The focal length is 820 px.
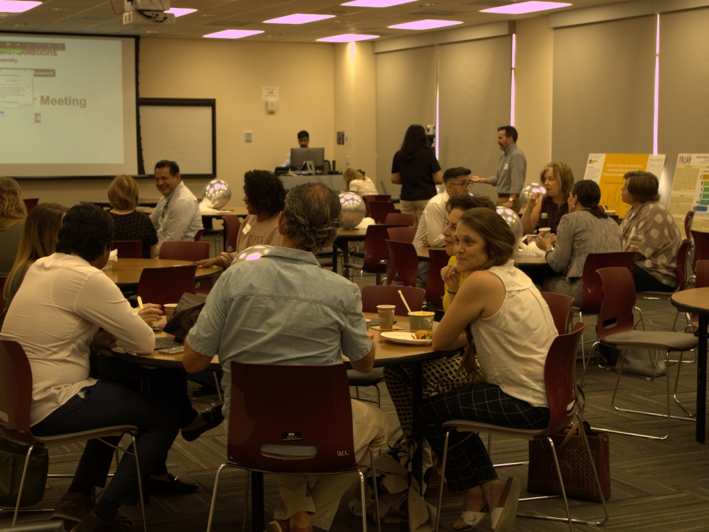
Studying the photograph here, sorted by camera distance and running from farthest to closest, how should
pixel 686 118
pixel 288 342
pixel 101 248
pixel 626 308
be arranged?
pixel 686 118, pixel 626 308, pixel 101 248, pixel 288 342

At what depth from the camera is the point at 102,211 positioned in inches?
117

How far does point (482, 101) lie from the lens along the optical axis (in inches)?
500

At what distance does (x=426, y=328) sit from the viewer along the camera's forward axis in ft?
10.2

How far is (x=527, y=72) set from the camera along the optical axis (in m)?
12.1

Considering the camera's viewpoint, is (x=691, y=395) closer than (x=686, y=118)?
Yes

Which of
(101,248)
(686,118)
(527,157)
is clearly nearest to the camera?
(101,248)

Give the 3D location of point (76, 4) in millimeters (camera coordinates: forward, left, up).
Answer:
(10427, 3555, 3330)

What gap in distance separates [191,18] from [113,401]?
32.5 ft

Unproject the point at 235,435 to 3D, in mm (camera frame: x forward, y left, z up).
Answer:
(2468, 358, -510)

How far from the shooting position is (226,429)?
8.51 ft

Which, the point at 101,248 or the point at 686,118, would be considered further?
the point at 686,118

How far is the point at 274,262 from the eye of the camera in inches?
97.1

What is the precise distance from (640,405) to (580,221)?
4.01 feet

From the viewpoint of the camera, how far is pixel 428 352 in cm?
285

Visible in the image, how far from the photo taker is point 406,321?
3462 millimetres

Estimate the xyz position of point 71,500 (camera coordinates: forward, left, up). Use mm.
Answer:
(3026, 1049, -868)

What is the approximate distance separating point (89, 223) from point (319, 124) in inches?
521

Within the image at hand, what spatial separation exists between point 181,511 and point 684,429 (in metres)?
2.69

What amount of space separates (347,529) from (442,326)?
3.04ft

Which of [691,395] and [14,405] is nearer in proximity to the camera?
[14,405]

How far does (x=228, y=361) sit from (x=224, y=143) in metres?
12.9

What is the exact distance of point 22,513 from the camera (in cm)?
329
